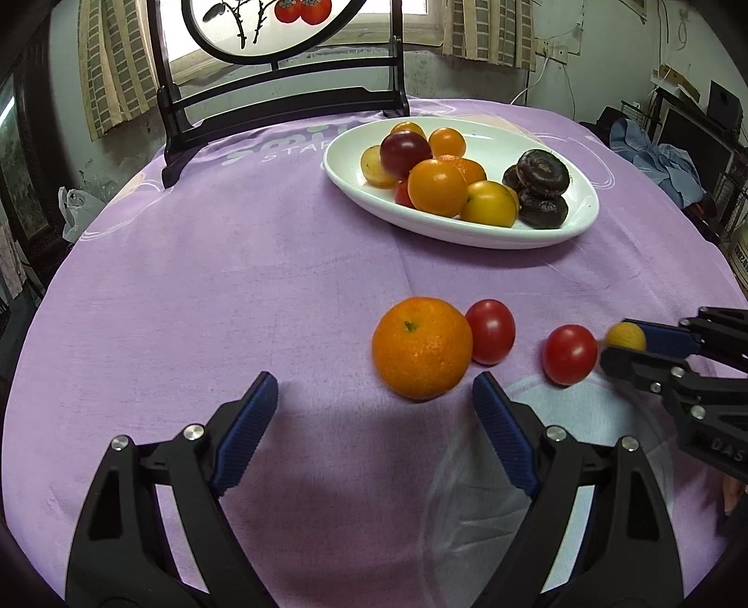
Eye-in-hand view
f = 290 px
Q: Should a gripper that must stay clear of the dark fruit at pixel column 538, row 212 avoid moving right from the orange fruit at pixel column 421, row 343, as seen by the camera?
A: Yes
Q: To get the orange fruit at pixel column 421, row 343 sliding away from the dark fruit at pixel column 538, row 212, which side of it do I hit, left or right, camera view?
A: Right
